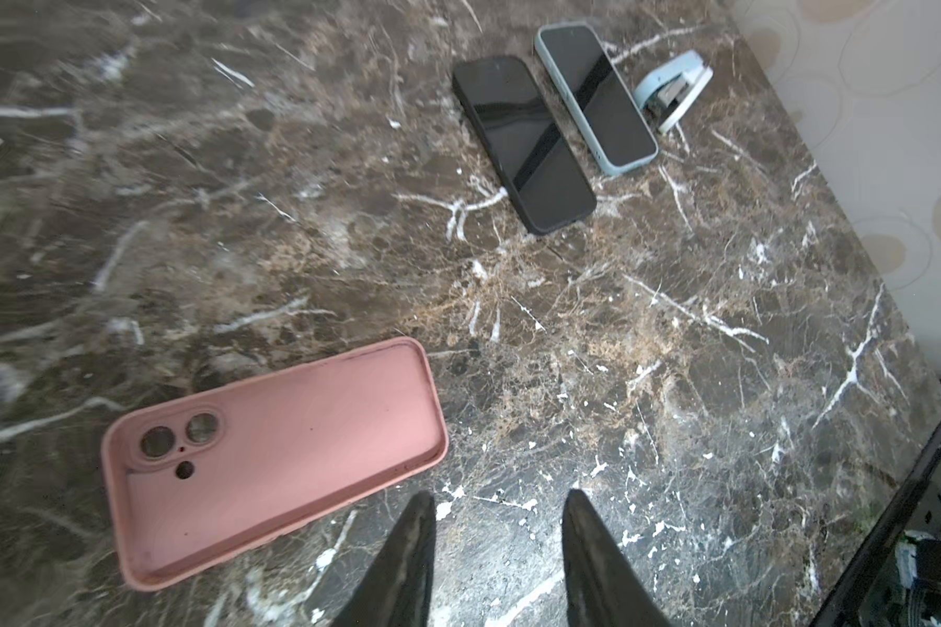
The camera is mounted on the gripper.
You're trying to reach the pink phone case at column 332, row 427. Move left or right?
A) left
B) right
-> A
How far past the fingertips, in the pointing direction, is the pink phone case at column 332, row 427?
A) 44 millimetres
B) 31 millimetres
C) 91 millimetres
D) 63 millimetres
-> C
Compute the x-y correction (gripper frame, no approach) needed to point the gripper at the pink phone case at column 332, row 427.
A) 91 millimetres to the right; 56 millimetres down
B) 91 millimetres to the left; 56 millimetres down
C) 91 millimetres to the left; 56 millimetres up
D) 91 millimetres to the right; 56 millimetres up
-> B
